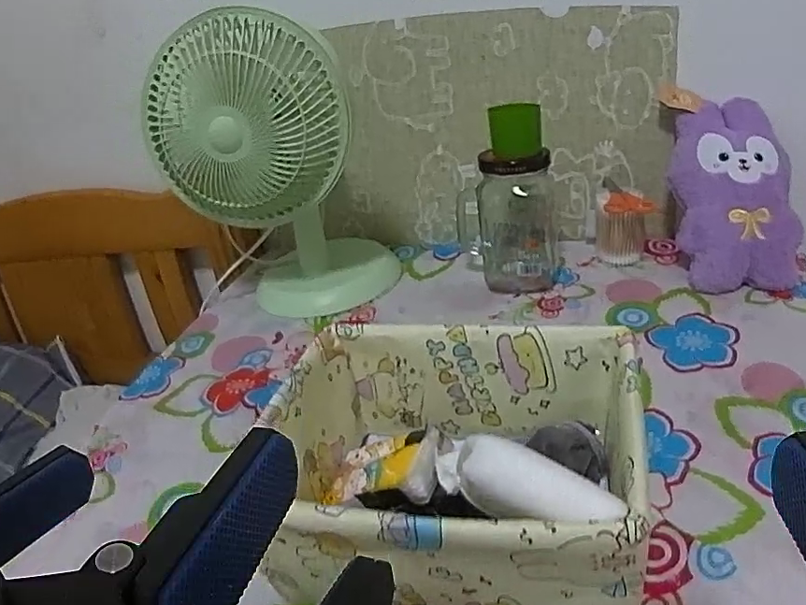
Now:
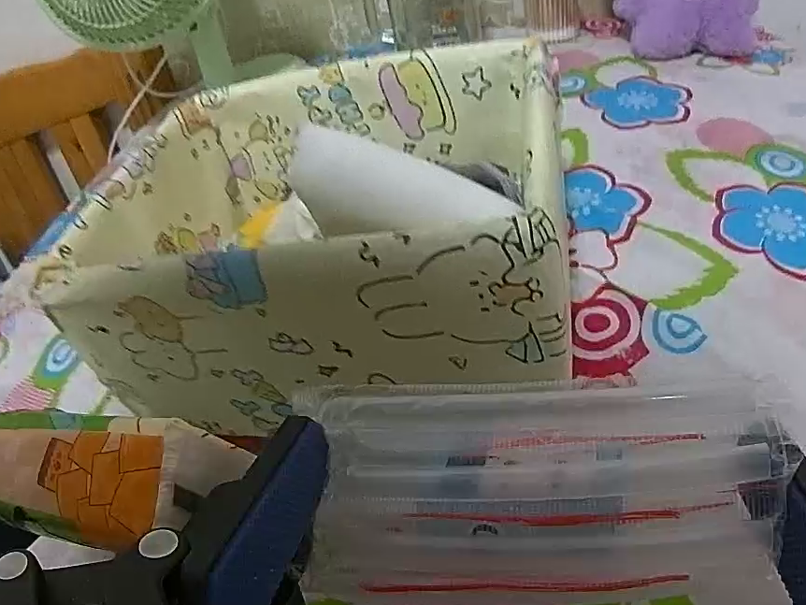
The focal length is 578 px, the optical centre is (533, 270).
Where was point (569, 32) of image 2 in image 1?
[634, 256]
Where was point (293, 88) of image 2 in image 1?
[422, 339]
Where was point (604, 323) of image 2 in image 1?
[661, 553]
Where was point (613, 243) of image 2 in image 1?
[670, 485]
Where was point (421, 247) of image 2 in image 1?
[563, 535]
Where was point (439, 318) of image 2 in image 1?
[563, 571]
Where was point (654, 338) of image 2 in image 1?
[698, 567]
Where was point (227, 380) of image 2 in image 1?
hidden
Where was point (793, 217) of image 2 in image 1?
out of view
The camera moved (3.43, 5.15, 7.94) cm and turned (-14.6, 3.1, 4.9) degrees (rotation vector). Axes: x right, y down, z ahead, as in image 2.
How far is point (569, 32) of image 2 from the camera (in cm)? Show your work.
Match in image 1: (634, 256)
Lens distortion: too large to triangulate
Depth by eye ≈ 53.4 cm
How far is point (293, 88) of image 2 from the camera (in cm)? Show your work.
Match in image 1: (422, 339)
Lens distortion: too large to triangulate
Depth by eye ≈ 26.0 cm
